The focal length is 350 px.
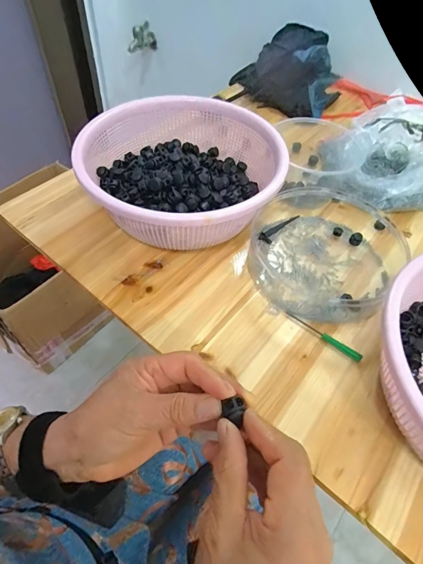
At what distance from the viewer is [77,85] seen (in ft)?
4.149

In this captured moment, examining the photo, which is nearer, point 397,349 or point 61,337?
point 397,349

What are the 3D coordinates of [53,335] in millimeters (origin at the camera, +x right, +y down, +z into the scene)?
(-463, 157, 1010)

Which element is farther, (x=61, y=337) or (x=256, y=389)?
(x=61, y=337)

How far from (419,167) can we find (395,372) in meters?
0.365

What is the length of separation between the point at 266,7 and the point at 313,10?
0.144 metres

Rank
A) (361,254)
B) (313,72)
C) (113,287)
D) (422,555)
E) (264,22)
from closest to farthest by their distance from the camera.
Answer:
(422,555) < (113,287) < (361,254) < (313,72) < (264,22)

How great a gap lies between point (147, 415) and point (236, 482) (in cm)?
7.1

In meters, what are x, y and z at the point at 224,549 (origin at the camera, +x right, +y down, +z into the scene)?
(0.007, 0.139, 0.180)

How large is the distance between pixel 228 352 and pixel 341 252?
0.228 metres

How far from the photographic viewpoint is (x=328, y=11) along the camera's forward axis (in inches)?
41.03

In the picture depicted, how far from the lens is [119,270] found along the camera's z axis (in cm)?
46.2

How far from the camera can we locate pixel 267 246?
1.604ft

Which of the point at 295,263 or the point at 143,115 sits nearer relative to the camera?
the point at 295,263

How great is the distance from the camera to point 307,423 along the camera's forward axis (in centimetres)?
35.1

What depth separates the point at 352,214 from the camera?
55.4cm

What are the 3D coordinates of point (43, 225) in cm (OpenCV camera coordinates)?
(-24.6, -8.3, 50.6)

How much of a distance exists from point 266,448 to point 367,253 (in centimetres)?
38.0

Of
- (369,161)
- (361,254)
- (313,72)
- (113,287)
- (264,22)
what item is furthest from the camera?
(264,22)

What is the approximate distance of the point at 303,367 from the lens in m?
0.391

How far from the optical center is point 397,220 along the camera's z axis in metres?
0.545

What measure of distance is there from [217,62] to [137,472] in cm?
122.9

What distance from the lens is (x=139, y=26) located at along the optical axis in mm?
1061
